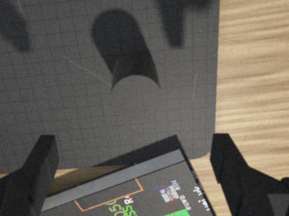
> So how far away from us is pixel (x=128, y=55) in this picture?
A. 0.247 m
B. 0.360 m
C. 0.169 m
C. 0.169 m
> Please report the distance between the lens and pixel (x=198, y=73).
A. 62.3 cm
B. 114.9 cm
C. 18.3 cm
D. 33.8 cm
C. 18.3 cm
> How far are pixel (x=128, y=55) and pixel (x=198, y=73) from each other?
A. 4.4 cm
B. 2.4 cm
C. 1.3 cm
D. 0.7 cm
A. 4.4 cm
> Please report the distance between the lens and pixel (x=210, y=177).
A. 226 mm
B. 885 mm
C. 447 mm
A. 226 mm
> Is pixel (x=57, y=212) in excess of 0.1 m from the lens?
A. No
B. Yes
B. Yes
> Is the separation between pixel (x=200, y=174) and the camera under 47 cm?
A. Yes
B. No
A. Yes
